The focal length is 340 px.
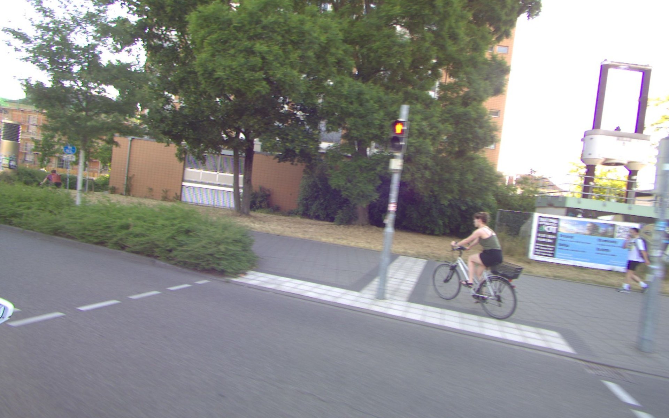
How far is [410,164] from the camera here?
13.0 metres

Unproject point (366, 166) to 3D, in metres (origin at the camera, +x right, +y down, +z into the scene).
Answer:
(1.18, -1.91, 13.16)

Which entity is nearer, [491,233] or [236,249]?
[491,233]

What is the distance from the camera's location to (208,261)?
675cm

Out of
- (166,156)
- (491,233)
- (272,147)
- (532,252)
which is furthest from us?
(166,156)

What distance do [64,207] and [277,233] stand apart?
680 cm

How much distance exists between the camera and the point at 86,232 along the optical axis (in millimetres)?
7866

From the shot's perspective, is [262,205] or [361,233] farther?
[262,205]

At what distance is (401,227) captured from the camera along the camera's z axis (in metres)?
23.6

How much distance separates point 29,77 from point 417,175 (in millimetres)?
12514

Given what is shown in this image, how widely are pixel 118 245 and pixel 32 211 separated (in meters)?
3.28

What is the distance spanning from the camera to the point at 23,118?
5311cm

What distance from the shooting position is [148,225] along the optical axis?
7271mm

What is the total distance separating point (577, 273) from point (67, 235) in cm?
1520

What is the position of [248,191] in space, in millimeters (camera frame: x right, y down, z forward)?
(-4677, -1407, 18314)

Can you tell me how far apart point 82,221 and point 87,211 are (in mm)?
1157

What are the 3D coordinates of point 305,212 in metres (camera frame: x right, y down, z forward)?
(-2.29, -0.42, 25.80)

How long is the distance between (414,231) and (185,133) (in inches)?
589

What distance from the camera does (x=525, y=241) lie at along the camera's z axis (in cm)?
1370

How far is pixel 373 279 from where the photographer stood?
810 cm

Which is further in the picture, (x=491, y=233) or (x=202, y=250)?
(x=202, y=250)

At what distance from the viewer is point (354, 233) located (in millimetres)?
16703

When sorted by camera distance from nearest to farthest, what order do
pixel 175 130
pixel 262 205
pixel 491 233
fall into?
pixel 491 233, pixel 175 130, pixel 262 205
